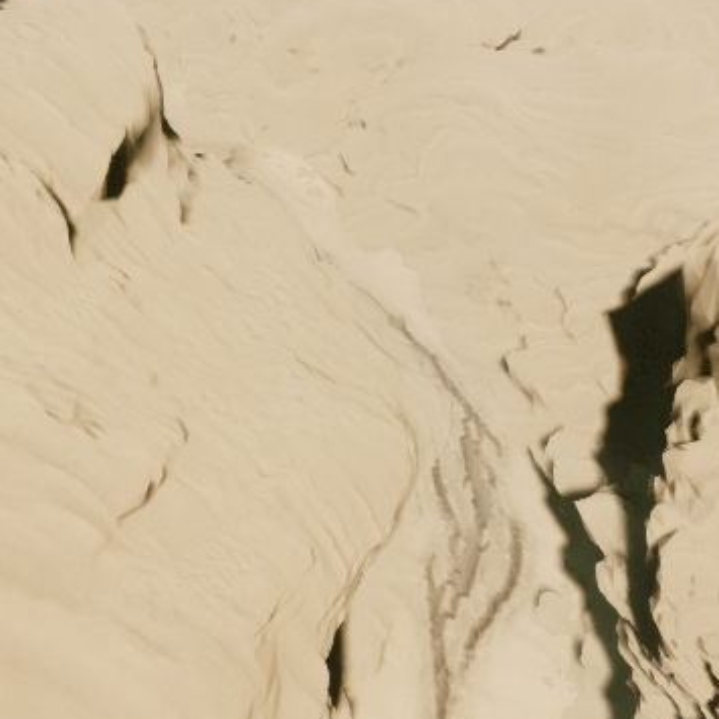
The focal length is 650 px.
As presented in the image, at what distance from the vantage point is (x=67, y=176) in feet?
58.4

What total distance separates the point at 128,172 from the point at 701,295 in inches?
740

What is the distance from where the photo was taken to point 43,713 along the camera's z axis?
484 inches

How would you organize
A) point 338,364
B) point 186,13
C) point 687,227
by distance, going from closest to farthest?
point 338,364, point 687,227, point 186,13

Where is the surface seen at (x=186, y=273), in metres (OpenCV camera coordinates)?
(-5.49, -2.81, 20.22)

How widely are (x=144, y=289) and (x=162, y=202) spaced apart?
4032mm

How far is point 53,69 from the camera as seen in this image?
1836 cm

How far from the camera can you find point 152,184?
2110cm

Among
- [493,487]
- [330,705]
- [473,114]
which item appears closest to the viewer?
[330,705]

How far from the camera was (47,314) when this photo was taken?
1576cm

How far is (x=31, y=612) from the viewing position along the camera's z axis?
12.5 meters

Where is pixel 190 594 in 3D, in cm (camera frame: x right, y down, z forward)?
(-350, 477, 1386)

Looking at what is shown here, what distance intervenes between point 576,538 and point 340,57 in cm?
2989

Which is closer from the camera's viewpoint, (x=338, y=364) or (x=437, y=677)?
(x=338, y=364)

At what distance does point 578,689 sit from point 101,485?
66.1ft

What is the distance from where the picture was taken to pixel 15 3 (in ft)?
142

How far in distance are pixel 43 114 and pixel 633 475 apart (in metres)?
22.7

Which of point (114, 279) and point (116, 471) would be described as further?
point (114, 279)

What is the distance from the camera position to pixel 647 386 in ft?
87.2

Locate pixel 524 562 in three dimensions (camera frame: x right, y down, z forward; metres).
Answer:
(6.63, 8.04, 27.22)

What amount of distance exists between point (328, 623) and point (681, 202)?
26.0m

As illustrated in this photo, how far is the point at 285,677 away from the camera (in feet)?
51.7

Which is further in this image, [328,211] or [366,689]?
[328,211]
